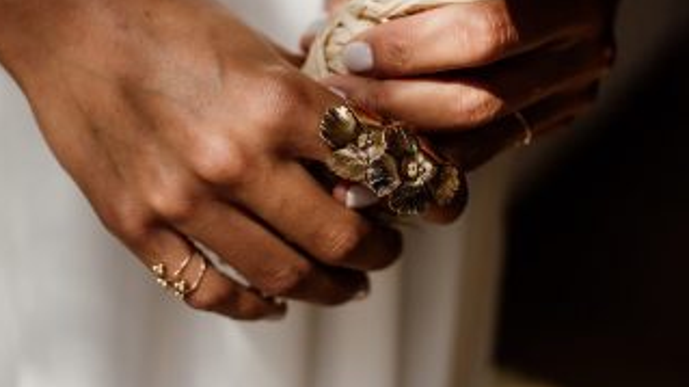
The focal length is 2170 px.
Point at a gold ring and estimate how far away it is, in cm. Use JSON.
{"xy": [389, 163], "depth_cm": 65.5}
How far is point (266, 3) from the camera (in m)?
0.743
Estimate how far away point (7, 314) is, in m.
0.767
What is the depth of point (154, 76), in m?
0.652
